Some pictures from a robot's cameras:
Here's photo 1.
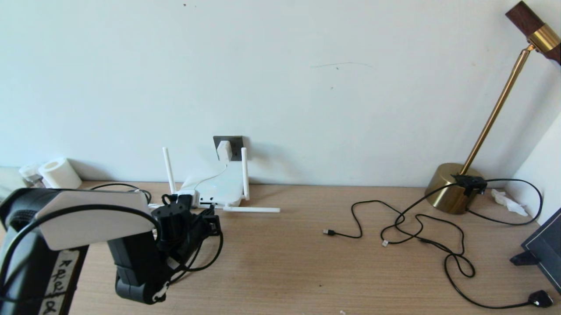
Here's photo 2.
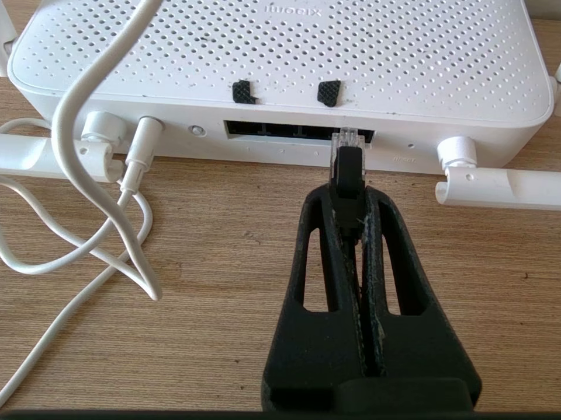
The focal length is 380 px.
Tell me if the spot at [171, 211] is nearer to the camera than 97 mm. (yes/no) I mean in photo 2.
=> no
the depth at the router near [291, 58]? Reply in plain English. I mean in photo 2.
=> The range from the camera to the router near [291, 58] is 159 mm.
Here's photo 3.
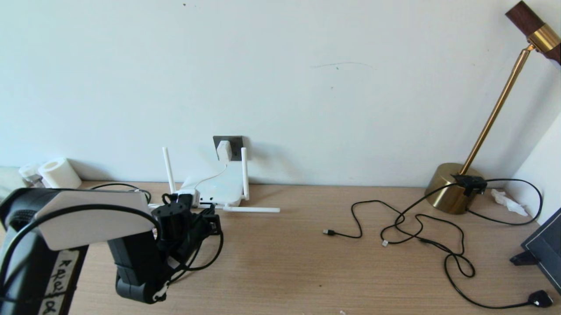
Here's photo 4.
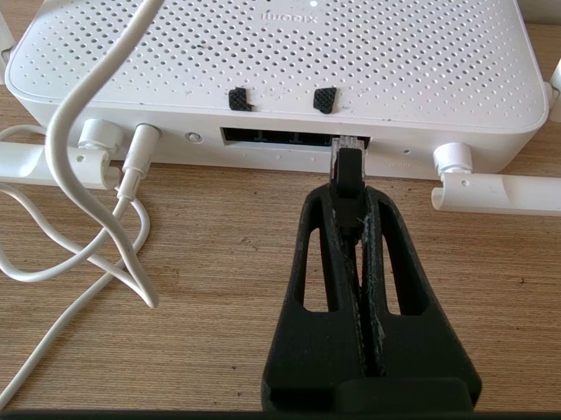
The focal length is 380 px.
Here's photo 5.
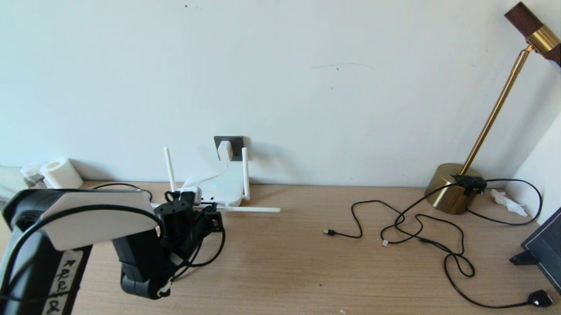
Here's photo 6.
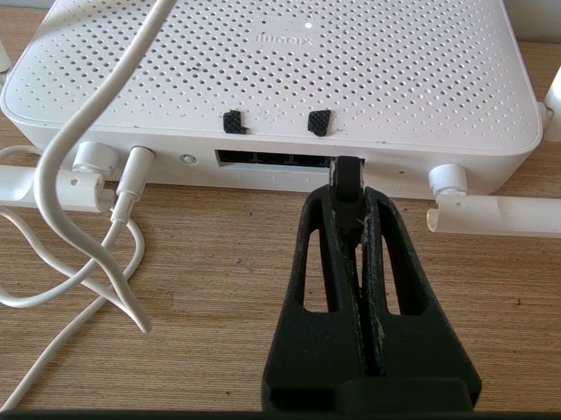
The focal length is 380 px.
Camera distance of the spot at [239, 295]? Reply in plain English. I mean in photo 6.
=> The range from the camera to the spot at [239, 295] is 156 mm.
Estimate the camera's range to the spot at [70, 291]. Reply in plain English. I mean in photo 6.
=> In camera coordinates, the spot at [70, 291] has a depth of 146 mm.
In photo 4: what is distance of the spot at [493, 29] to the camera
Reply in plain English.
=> From the lens, the spot at [493, 29] is about 163 mm away.
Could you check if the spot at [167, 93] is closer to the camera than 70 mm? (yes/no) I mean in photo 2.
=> no
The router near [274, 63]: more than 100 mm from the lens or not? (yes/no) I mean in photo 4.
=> yes
